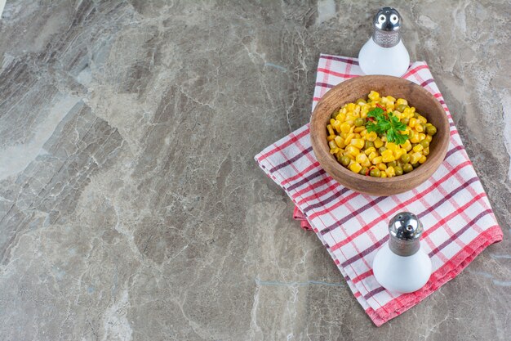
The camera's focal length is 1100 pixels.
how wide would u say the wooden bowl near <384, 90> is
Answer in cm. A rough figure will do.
roughly 15 centimetres
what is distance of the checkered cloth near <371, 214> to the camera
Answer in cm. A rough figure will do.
The depth is 121 centimetres.
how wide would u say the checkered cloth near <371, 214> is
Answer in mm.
209 millimetres, roughly.
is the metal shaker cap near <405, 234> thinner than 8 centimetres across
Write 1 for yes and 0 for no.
1
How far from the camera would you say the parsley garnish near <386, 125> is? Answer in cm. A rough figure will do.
That's 119 centimetres.
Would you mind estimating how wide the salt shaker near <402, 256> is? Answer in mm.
56 millimetres or so.
